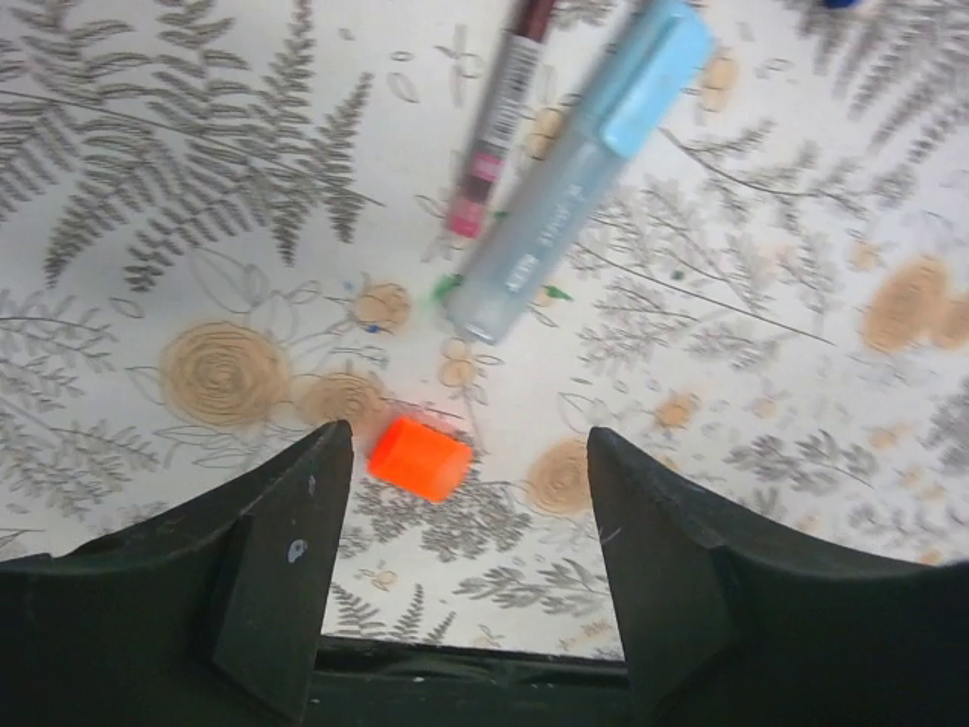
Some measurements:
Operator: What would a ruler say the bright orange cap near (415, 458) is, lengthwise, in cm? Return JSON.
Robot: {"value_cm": 3.5}
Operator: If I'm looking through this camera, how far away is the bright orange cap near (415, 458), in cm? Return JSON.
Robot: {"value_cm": 21.8}
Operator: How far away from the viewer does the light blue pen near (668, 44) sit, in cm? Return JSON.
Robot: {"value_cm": 16.9}
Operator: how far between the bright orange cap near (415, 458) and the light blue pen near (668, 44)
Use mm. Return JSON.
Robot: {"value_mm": 155}
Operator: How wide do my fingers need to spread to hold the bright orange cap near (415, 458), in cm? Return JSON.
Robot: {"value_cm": 2.4}
